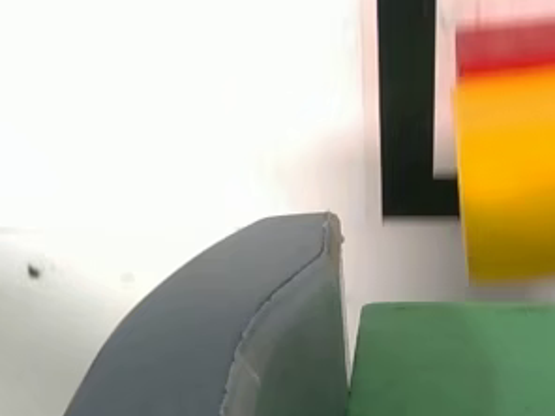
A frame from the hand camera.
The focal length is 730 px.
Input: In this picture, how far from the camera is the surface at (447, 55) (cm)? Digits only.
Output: 23.5
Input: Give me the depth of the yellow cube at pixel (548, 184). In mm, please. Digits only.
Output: 160
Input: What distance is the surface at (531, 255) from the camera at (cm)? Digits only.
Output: 16.8
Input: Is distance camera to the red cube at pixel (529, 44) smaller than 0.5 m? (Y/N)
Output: Y
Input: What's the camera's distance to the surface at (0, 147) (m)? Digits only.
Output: 0.278
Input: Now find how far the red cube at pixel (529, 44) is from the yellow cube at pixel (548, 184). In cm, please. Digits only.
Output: 5.9
